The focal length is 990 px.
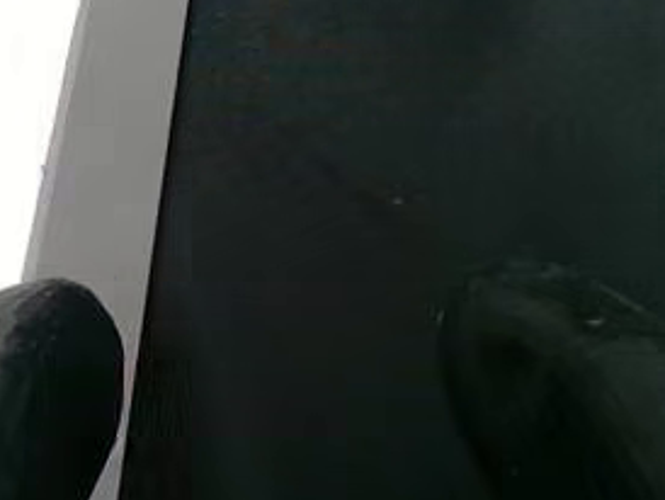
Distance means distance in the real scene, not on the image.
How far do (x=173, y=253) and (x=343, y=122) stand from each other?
0.031 metres

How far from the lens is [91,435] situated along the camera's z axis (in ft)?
0.308

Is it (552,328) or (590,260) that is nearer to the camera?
(552,328)

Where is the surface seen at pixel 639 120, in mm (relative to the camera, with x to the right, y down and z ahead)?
(42, -18, 143)

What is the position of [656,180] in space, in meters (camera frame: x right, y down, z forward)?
(0.042, -0.009, 0.138)

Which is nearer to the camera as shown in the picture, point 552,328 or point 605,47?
point 552,328

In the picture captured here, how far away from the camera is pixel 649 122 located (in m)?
0.143

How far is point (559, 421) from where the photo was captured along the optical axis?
0.255 feet

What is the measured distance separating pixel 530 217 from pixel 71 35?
0.215 feet

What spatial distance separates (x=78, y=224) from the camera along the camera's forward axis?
0.123 metres

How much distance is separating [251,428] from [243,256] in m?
0.024

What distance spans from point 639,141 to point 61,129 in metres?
0.078

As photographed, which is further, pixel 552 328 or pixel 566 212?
pixel 566 212

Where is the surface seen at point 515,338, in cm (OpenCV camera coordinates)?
(1.5, 0.7, 8.7)

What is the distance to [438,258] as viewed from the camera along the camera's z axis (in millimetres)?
129

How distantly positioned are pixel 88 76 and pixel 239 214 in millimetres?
27

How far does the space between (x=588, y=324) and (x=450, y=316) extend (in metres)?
0.029

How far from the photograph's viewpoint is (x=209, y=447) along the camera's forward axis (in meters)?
0.115

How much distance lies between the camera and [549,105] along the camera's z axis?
14.3cm

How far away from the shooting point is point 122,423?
0.117 m

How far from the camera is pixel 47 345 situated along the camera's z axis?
82 millimetres
